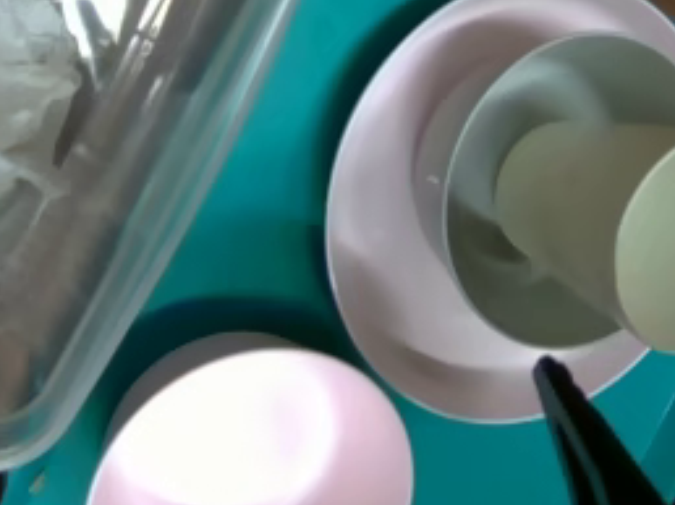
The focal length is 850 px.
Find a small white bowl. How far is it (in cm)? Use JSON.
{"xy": [255, 477], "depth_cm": 33.9}
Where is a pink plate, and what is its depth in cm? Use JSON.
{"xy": [432, 349], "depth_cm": 35.6}
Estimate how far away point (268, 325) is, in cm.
33.8
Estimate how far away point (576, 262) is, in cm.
28.8
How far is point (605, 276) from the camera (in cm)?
27.4
